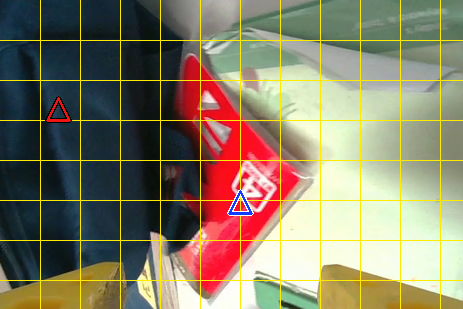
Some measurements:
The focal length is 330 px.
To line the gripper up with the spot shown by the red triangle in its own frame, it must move 1.2 inches up.
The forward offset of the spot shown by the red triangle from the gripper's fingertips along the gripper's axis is 2.3 inches.
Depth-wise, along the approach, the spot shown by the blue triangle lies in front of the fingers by 2.4 inches.
